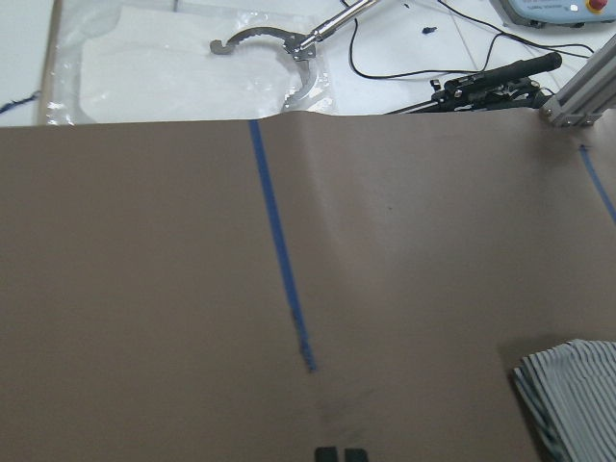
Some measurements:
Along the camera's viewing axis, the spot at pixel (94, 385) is 33.7 cm out.
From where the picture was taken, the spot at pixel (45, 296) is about 35.5 cm away.
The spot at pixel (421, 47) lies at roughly 72.8 cm from the camera.
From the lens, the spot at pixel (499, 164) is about 51.3 cm away.
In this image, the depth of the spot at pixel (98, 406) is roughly 33.2 cm.
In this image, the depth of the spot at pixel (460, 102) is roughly 63.7 cm.
